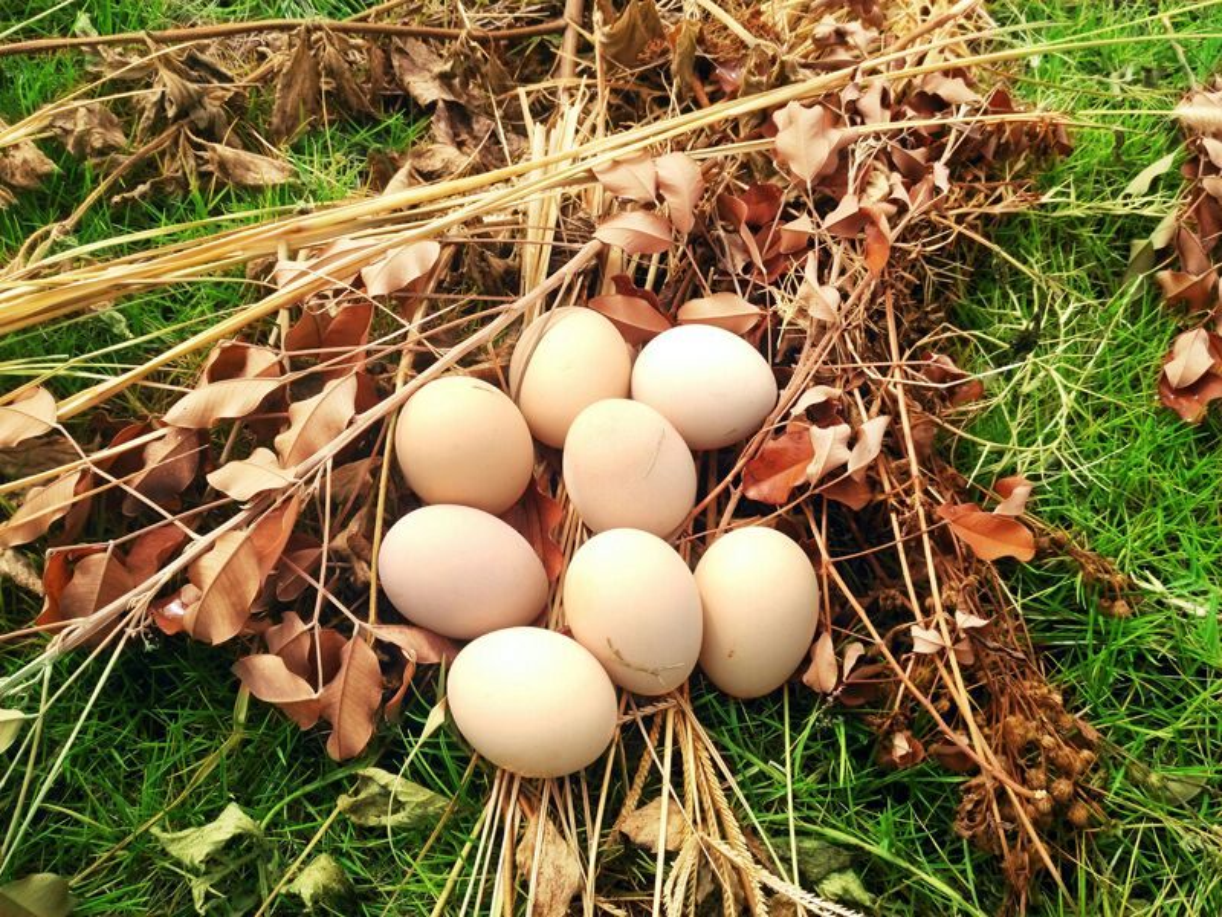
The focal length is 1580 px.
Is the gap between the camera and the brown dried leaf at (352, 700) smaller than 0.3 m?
No.
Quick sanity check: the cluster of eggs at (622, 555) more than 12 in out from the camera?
Yes.
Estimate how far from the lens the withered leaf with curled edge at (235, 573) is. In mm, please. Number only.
501
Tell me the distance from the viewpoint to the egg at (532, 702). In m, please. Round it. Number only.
0.48
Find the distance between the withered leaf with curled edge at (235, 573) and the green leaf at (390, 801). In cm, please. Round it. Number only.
9
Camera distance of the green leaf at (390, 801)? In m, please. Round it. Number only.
0.51
